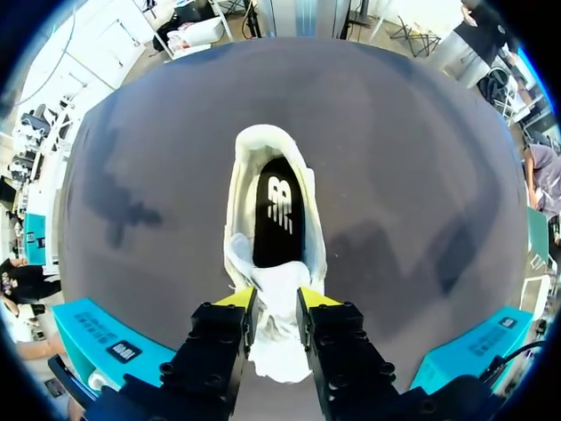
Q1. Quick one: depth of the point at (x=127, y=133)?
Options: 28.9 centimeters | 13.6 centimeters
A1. 28.9 centimeters

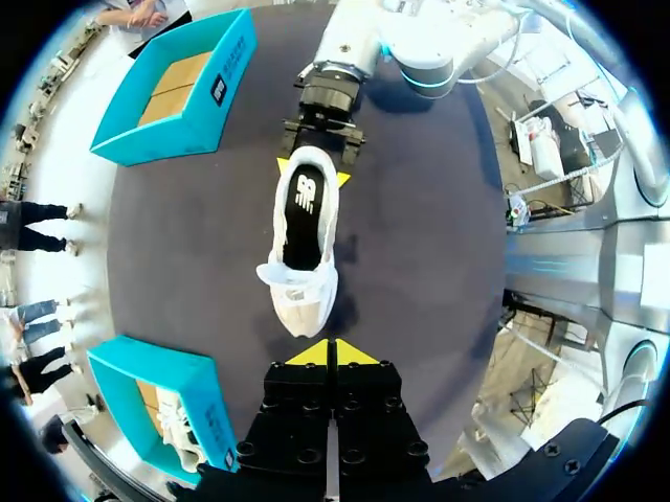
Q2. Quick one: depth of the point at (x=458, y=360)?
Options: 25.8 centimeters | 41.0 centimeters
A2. 41.0 centimeters

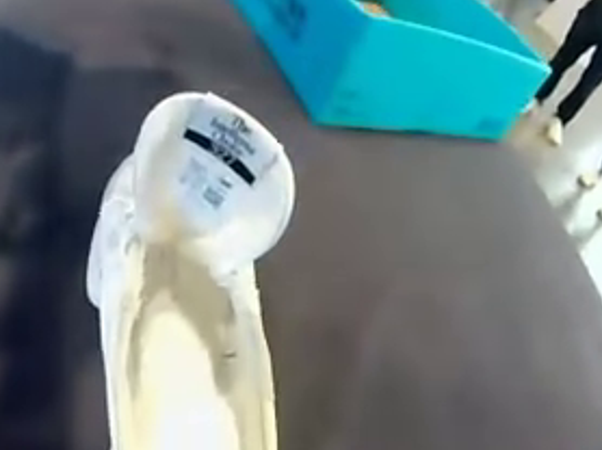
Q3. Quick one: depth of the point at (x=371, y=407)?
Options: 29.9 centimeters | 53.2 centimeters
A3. 29.9 centimeters

